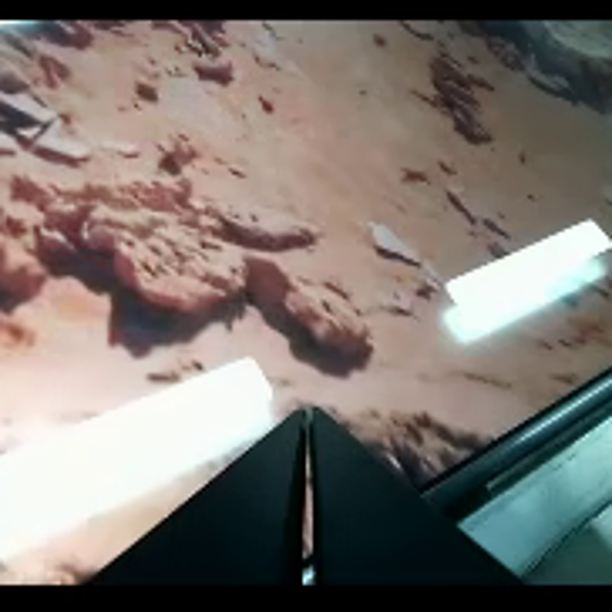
Measured from the camera, the closer of the point at 31,529 and the point at 600,149 is the point at 31,529.
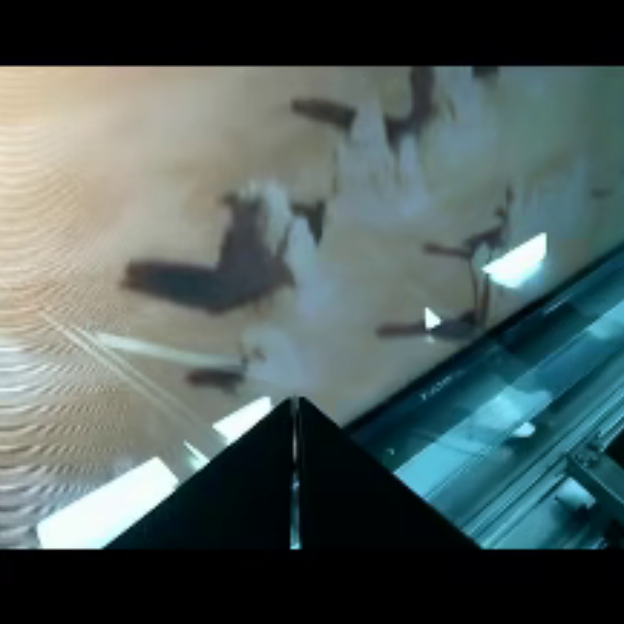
Measured from the camera, the closer of the point at 199,84 and the point at 303,378 is the point at 199,84.
